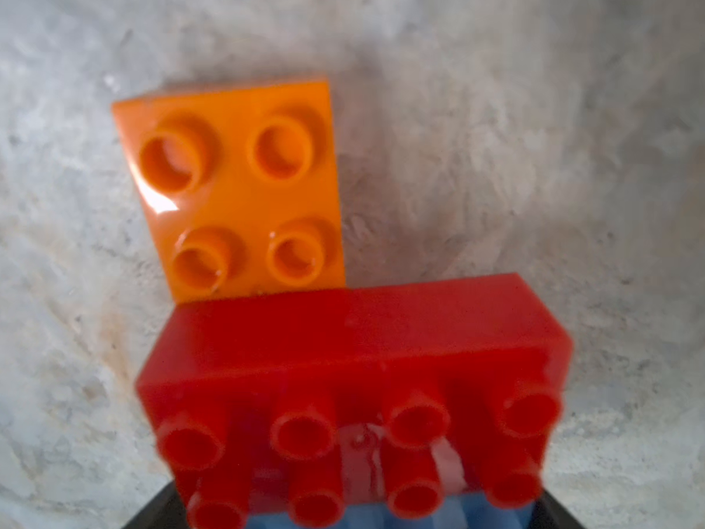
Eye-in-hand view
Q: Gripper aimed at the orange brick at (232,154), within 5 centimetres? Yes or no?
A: no
